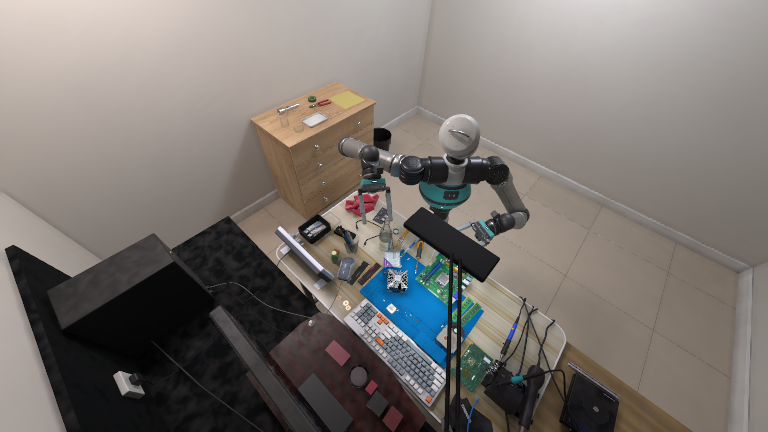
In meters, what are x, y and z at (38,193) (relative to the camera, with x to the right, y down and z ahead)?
(-1.659, -0.108, 1.341)

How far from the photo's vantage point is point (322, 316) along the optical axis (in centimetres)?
108.5

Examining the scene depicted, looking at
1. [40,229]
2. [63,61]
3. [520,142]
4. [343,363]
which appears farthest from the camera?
[520,142]

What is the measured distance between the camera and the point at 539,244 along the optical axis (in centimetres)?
233.8

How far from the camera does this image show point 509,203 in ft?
4.132

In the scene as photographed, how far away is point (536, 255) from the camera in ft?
7.439

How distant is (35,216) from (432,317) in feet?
6.413

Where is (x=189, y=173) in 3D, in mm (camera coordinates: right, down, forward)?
(-1273, -278, 1829)

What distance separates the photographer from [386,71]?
8.918 feet

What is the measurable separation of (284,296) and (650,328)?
2.421 meters

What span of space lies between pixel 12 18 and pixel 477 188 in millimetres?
2886

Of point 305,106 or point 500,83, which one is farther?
point 500,83

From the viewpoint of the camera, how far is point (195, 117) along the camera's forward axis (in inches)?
65.91

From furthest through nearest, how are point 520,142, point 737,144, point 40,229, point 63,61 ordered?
point 520,142
point 737,144
point 40,229
point 63,61

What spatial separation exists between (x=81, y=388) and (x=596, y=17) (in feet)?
10.531

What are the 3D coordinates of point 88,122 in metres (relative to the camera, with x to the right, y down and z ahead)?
(-1.414, -0.448, 1.337)

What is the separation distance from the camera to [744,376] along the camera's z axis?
1685 mm

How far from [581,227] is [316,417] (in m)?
2.656

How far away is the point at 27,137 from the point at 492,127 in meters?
3.277

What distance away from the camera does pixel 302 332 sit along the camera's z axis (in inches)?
41.12

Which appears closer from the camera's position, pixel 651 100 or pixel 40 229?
pixel 40 229

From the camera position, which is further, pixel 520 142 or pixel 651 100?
pixel 520 142

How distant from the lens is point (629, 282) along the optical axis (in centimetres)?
214.7
